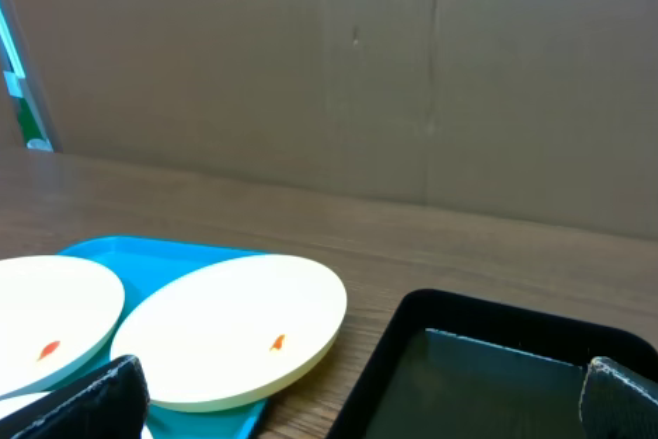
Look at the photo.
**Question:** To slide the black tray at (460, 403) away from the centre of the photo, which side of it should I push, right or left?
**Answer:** Left

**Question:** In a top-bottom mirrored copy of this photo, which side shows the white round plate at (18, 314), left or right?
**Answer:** Left

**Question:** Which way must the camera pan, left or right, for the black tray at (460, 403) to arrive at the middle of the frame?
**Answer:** Right

